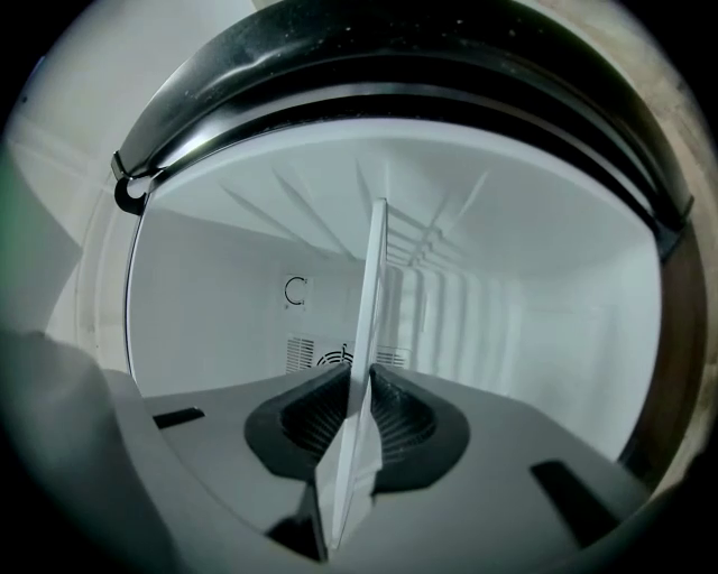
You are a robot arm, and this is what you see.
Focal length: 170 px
z offset the shelf at pixel 374,290 from pixel 358,150: 2.7cm.
pixel 293,285 depth beyond pixel 360,253: 7.8cm.
est. distance pixel 422,146 to the shelf at pixel 374,290: 7.6cm.
